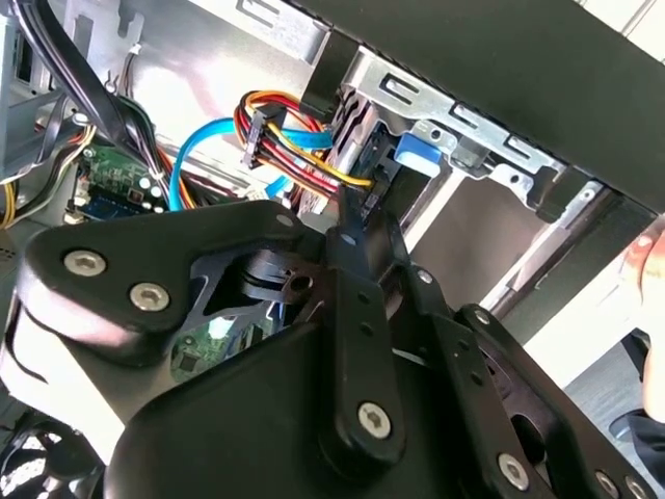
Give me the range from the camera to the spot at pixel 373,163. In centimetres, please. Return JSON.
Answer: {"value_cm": 15.9}
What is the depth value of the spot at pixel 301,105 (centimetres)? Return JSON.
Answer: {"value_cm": 12.9}
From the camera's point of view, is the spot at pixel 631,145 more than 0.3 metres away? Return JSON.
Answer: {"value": false}
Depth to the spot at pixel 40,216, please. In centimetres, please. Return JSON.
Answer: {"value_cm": 33.3}
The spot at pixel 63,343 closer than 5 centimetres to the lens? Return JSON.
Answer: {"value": false}
